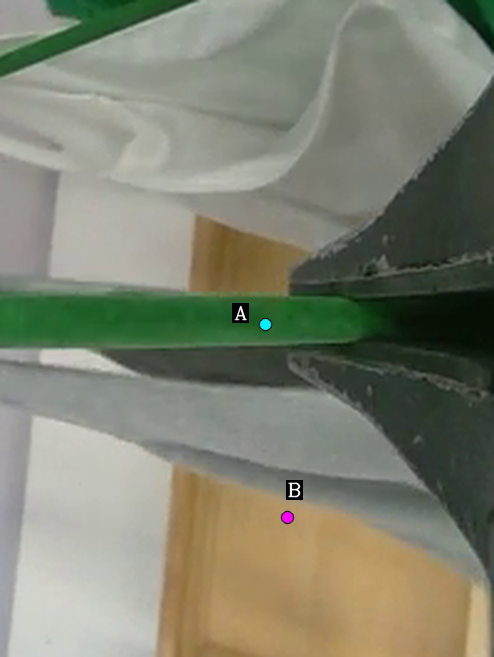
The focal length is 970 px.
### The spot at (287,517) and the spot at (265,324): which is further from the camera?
spot at (287,517)

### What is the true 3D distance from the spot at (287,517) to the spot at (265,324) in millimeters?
620

